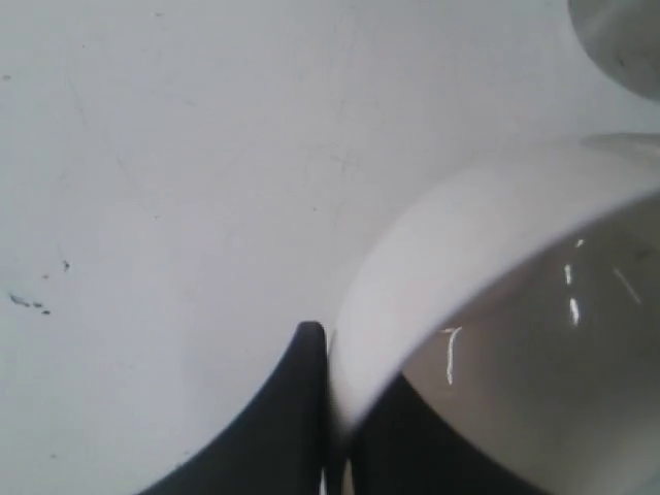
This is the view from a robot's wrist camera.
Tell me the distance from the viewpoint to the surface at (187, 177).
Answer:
Its depth is about 0.169 m.
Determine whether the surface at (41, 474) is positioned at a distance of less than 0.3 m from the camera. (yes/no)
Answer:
yes
